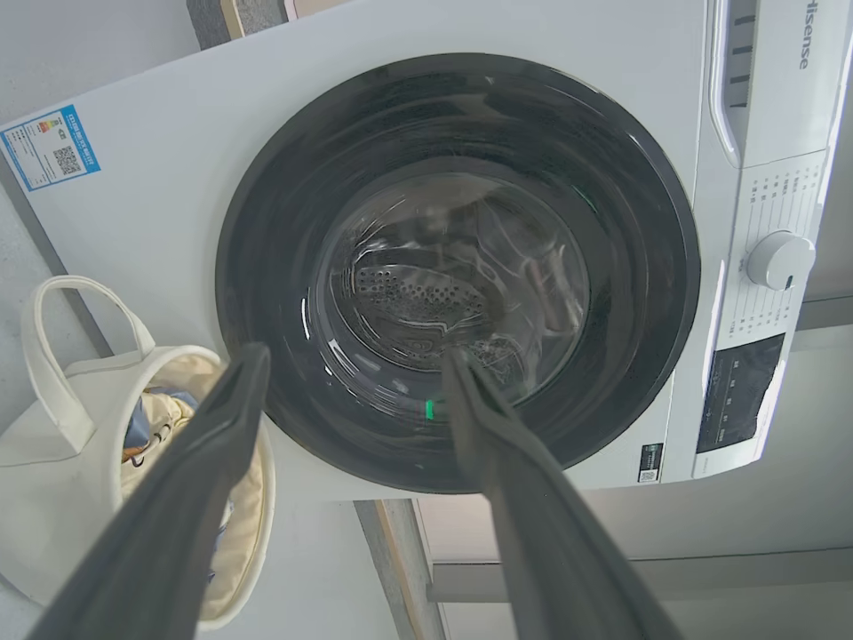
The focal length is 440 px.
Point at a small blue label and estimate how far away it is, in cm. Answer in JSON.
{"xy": [45, 143], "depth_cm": 47.0}
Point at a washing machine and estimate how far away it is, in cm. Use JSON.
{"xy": [511, 180], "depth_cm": 41.8}
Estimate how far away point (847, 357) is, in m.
1.361
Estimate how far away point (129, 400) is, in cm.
38.8
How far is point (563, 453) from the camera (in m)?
0.508
